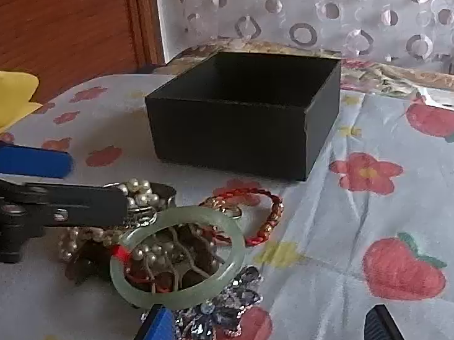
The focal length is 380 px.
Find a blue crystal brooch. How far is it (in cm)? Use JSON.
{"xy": [219, 314], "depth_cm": 17.1}
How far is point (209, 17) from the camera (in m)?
2.029
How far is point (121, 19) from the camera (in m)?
1.126
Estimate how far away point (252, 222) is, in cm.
23.8
